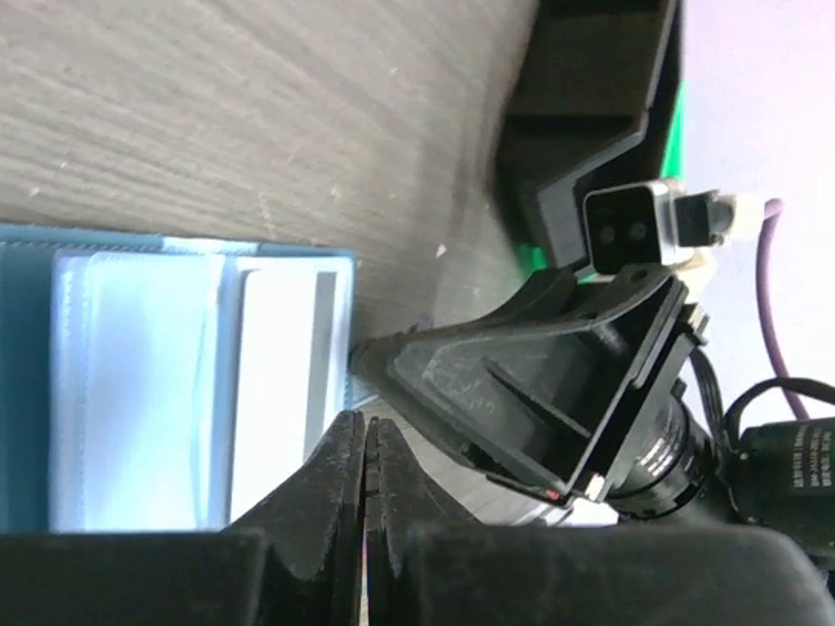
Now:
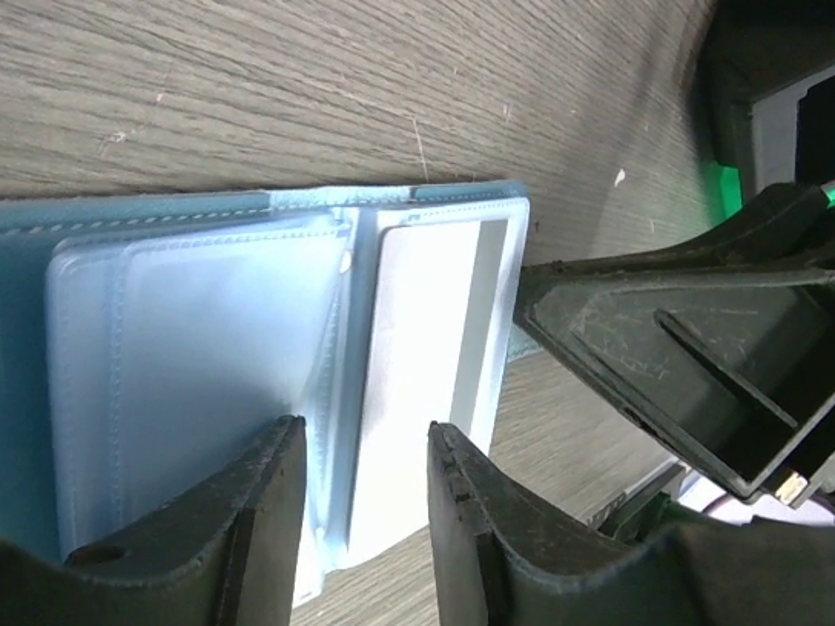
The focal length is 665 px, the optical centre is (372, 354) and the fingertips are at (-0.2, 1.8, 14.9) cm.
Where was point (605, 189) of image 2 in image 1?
[429, 259]
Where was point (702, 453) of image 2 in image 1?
[532, 466]
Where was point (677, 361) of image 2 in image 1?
[502, 397]
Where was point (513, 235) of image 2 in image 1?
[342, 286]
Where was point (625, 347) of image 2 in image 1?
[464, 389]
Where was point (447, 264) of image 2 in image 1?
[293, 304]
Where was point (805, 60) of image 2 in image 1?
[569, 160]
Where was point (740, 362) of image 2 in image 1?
[544, 393]
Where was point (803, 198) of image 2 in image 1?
[559, 279]
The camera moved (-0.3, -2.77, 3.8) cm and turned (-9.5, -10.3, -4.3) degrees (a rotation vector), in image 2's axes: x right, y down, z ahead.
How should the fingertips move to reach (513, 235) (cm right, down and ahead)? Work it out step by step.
Match in image 1: (342, 286)
Lens distortion: small
Corrected for the turn = (342, 286) rotated by (9.5, 10.3, 4.3) degrees = (473, 173)
Disparity in y = 173 - 235 = -62 px
Pixels from centre = 173 - 354 = -181 px
Depth = (focal length * move down - pixels from centre * move ahead) / disparity = (665 * (-2.77) - (-181) * 3.8) / (-62) = (-1842.05 - (-687.8)) / (-62) = -1154.25 / (-62) = 18.6 cm
Right of the camera = (x - centre x) * depth / focal length = (513 - 372) * 18.6 / 665 = 3.9 cm
Down from the camera = (y - centre y) * depth / focal length = (235 - 354) * 18.6 / 665 = -3.3 cm
From the fingertips = (right, down, depth) - fingertips = (3.9, -3.3, 18.6) - (-0.2, 1.8, 14.9) = (4.1, -5.1, 3.7) cm
Would the fingertips close on that exact spot? no
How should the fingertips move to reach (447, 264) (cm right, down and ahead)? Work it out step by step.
Match in image 1: (293, 304)
Lens distortion: small
Corrected for the turn = (293, 304) rotated by (9.5, 10.3, 4.3) degrees = (421, 190)
Disparity in y = 190 - 264 = -74 px
Pixels from centre = 190 - 354 = -164 px
Depth = (focal length * move down - pixels from centre * move ahead) / disparity = (665 * (-2.77) - (-164) * 3.8) / (-74) = (-1842.05 - (-623.2)) / (-74) = -1218.85 / (-74) = 16.5 cm
Right of the camera = (x - centre x) * depth / focal length = (447 - 372) * 16.5 / 665 = 1.9 cm
Down from the camera = (y - centre y) * depth / focal length = (264 - 354) * 16.5 / 665 = -2.2 cm
From the fingertips = (right, down, depth) - fingertips = (1.9, -2.2, 16.5) - (-0.2, 1.8, 14.9) = (2.1, -4.0, 1.6) cm
Would the fingertips close on that exact spot? no
